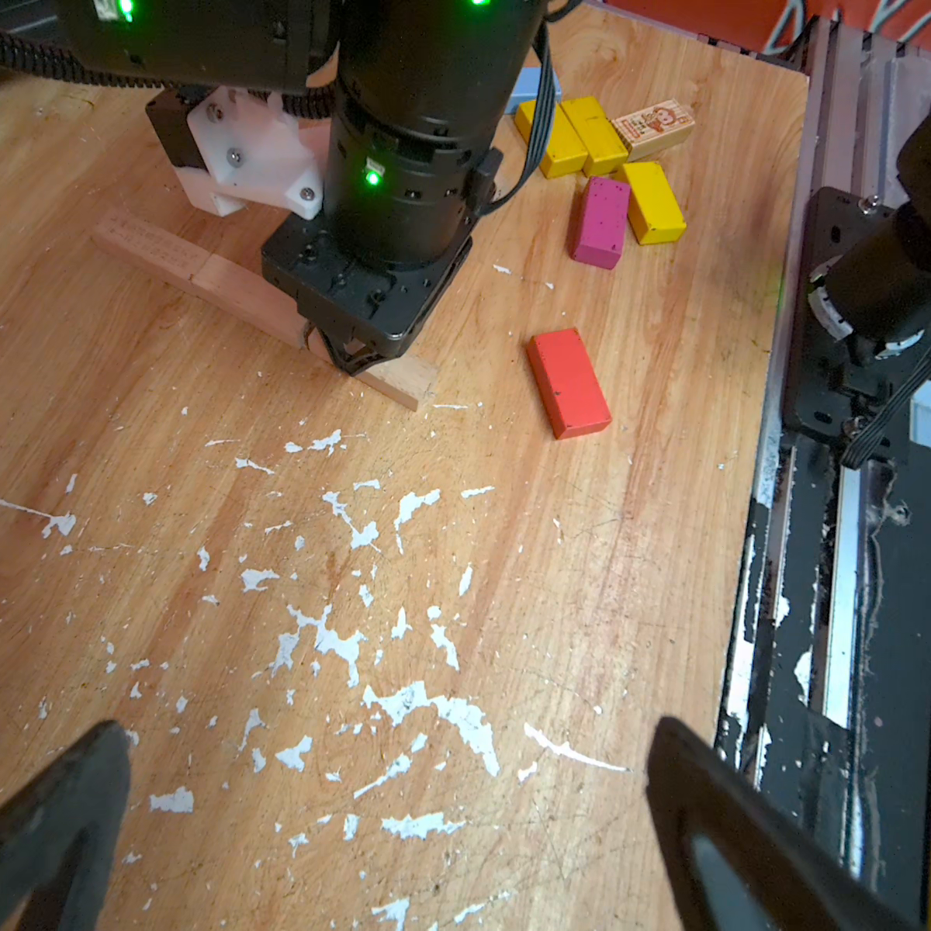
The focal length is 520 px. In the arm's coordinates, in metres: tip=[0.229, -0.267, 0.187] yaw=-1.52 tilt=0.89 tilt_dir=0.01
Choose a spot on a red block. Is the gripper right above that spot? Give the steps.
Red block: pixel (573, 399)
Where the gripper would land: (374, 715)
Gap right in the image ≈ 0.115 m
Gap up in the image ≈ 0.155 m
Image right, in the arm's axes = (cos(yaw), sin(yaw)) = (cos(-1.52), sin(-1.52)) = (0.051, -0.999)
Image up, in the arm's axes = (-sin(yaw), cos(yaw)) = (0.999, 0.051)
Move = gap right * image right + gap up * image up = 0.115 * (0.051, -0.999) + 0.155 * (0.999, 0.051) = (0.161, -0.107) m
New position = tip + move = (0.229, -0.267) + (0.161, -0.107) = (0.390, -0.374) m
Length of the move = sqrt(0.161^2 + (-0.107)^2) = 0.193 m
Lined up (within 0.02 m)? 0.193 >= 0.02, so no
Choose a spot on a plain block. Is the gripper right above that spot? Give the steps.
Plain block: pixel (599, 230)
Where the gripper would land: (374, 715)
Gap right in the image ≈ 0.149 m
Gap up in the image ≈ 0.274 m
Image right, in the arm's axes = (cos(yaw), sin(yaw)) = (cos(-1.52), sin(-1.52)) = (0.051, -0.999)
Image up, in the arm's axes = (-sin(yaw), cos(yaw)) = (0.999, 0.051)
Move = gap right * image right + gap up * image up = 0.149 * (0.051, -0.999) + 0.274 * (0.999, 0.051) = (0.281, -0.135) m
New position = tip + move = (0.229, -0.267) + (0.281, -0.135) = (0.510, -0.402) m
Length of the move = sqrt(0.281^2 + (-0.135)^2) = 0.312 m
Lined up (within 0.02 m)? 0.312 >= 0.02, so no
